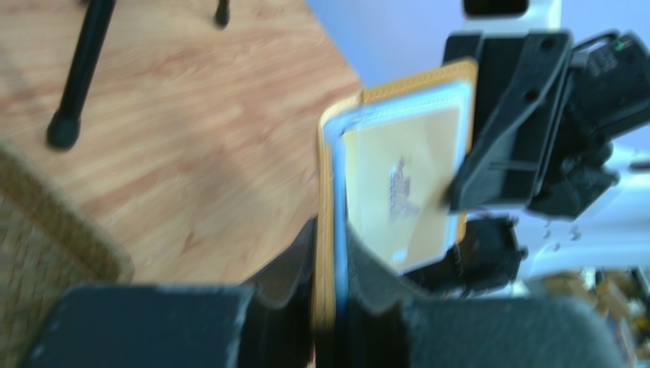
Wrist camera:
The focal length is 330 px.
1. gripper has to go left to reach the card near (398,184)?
No.
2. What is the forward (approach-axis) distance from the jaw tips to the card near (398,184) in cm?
Approx. 1.6cm.
